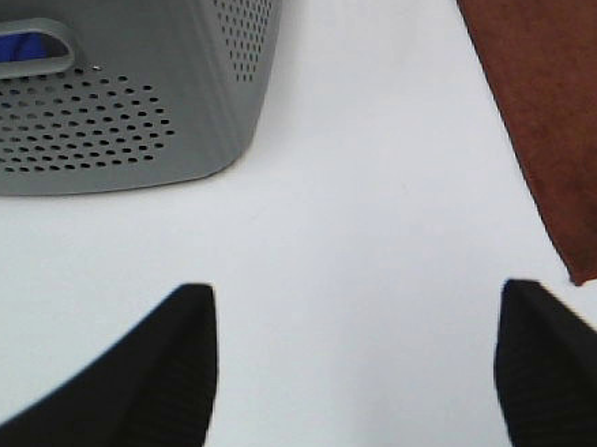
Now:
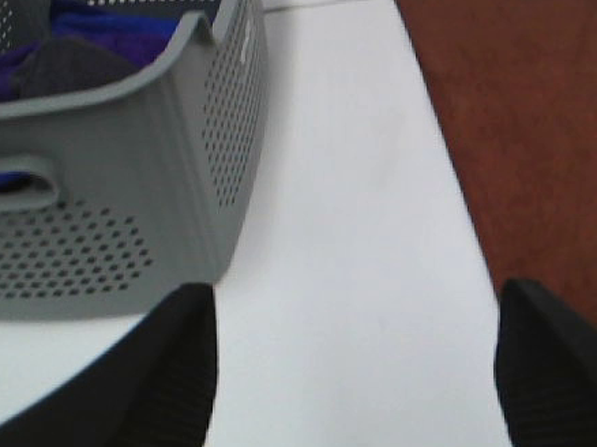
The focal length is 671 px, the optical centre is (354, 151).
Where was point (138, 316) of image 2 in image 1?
[164, 194]
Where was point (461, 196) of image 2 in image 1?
[482, 72]
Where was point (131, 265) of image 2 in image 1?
[154, 135]
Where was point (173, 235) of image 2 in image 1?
[192, 104]
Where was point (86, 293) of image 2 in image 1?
[114, 164]
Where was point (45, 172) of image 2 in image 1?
[57, 33]
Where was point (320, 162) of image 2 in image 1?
[338, 46]
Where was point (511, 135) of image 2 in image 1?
[533, 11]
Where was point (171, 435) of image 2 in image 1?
on the gripper
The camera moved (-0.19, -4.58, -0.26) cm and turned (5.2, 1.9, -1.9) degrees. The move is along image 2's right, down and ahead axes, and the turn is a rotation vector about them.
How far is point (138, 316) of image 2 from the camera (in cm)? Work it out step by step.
Match in image 1: (164, 194)
Lens distortion: small
With the camera's turn undone = (164, 194) rotated by (-5.2, -1.9, 1.9) degrees = (135, 250)
Shift in y = 250 − 316 = -66 px
Pixels from centre = 250 − 151 = 99 px
Depth = (focal length × move down − pixels from centre × move ahead) / shift = (671 × (-4.58) − 99 × (-0.26)) / (-66) = (-3073.18 − (-25.74)) / (-66) = -3047.44 / (-66) = 46.2 cm
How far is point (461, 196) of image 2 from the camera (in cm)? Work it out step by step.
Match in image 1: (482, 72)
Lens distortion: small
With the camera's turn undone = (482, 72) rotated by (-5.2, -1.9, 1.9) degrees = (460, 137)
Shift in y = 137 − 196 = -59 px
Pixels from centre = 137 − 151 = -14 px
Depth = (focal length × move down − pixels from centre × move ahead) / shift = (671 × (-4.58) − (-14) × (-0.26)) / (-59) = (-3073.18 − 3.64) / (-59) = -3076.82 / (-59) = 52.1 cm
